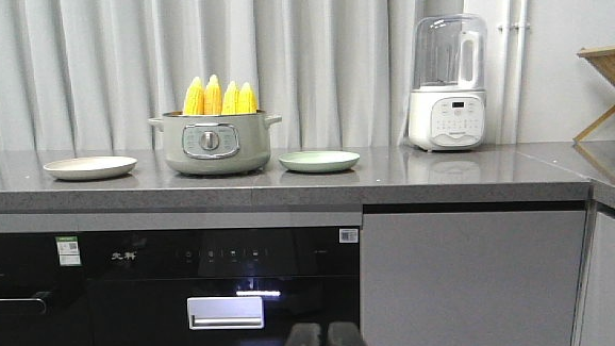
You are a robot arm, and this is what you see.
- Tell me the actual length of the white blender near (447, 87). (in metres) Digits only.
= 0.363
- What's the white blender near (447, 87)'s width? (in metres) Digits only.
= 0.210
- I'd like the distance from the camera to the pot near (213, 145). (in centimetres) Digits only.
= 112.1
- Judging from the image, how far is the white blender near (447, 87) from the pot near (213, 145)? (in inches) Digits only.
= 27.6
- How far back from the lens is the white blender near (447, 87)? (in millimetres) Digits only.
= 1461
